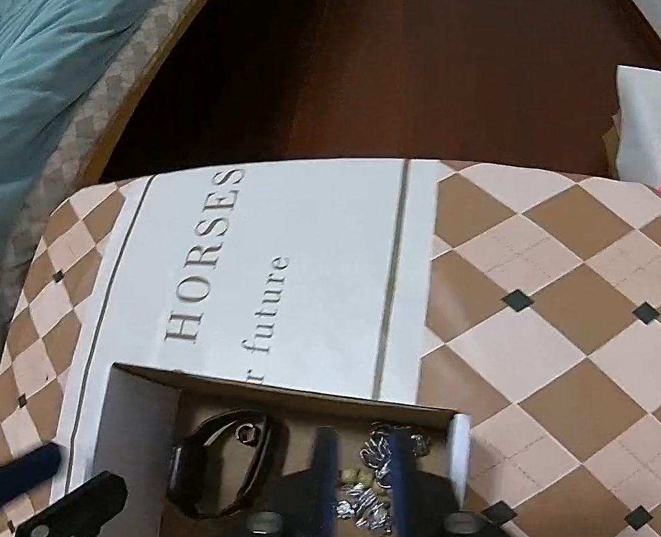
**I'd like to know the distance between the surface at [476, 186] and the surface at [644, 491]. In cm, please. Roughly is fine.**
22cm.

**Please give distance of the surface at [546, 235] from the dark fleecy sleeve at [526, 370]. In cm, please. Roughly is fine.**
Dark fleecy sleeve not found.

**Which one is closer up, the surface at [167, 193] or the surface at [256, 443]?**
The surface at [256, 443].

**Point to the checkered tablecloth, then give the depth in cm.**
[558, 306], 22cm

